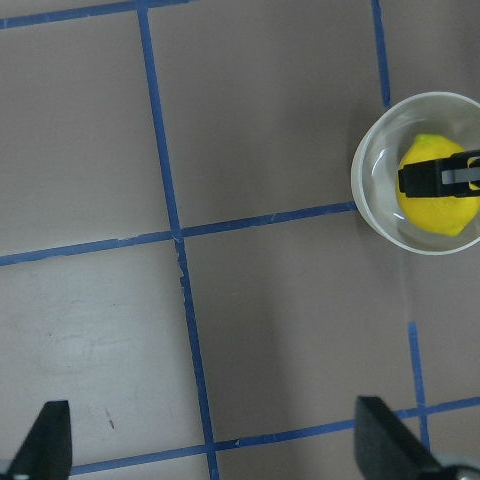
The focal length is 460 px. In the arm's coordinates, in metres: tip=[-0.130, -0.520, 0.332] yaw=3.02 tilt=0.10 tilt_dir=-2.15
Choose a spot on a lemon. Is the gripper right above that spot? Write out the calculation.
Lemon: pixel (445, 215)
Going straight down, the gripper lands at: (175, 287)
Gap right in the picture ≈ 0.248 m
Gap up in the picture ≈ 0.070 m
Picture right, in the arm's axes = (cos(yaw), sin(yaw)) = (cos(3.02), sin(3.02)) = (-0.993, 0.121)
Picture up, in the arm's axes = (-sin(yaw), cos(yaw)) = (-0.121, -0.993)
Move = gap right × picture right + gap up × picture up = 0.248 × (-0.993, 0.121) + 0.070 × (-0.121, -0.993) = (-0.255, -0.040) m
New position = tip + move = (-0.130, -0.520) + (-0.255, -0.040) = (-0.385, -0.560) m
Length of the move = √((-0.255)² + (-0.040)²) = 0.258 m
Lined up (within 0.02 m)? 0.258 ≥ 0.02, so no
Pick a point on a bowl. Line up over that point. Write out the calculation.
Bowl: pixel (452, 115)
Going straight down, the gripper lands at: (175, 287)
Gap right in the picture ≈ 0.268 m
Gap up in the picture ≈ 0.166 m
Picture right, in the arm's axes = (cos(yaw), sin(yaw)) = (cos(3.02), sin(3.02)) = (-0.993, 0.121)
Picture up, in the arm's axes = (-sin(yaw), cos(yaw)) = (-0.121, -0.993)
Move = gap right × picture right + gap up × picture up = 0.268 × (-0.993, 0.121) + 0.166 × (-0.121, -0.993) = (-0.286, -0.132) m
New position = tip + move = (-0.130, -0.520) + (-0.286, -0.132) = (-0.416, -0.652) m
Length of the move = √((-0.286)² + (-0.132)²) = 0.315 m
Lined up to begin with (within 0.02 m)? 0.315 ≥ 0.02, so no
